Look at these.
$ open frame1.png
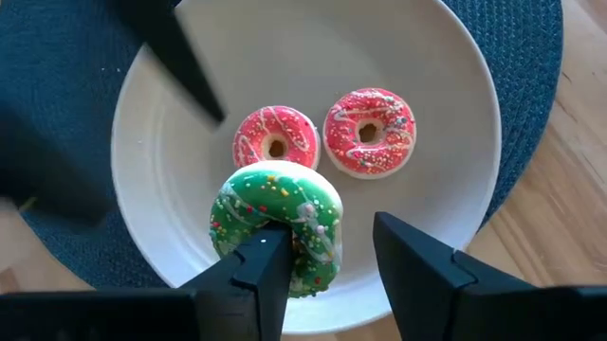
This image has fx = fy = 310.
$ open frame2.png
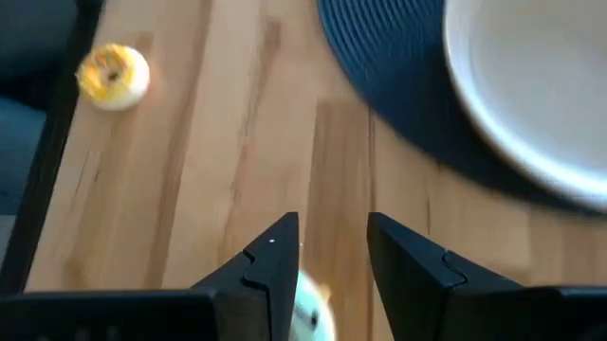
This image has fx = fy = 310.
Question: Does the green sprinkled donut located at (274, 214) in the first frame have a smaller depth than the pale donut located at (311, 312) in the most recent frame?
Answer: yes

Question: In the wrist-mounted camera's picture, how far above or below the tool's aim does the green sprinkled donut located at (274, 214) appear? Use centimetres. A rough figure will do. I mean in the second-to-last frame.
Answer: 1 cm up

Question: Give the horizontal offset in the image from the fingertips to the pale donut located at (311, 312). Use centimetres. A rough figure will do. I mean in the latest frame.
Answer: 1 cm left

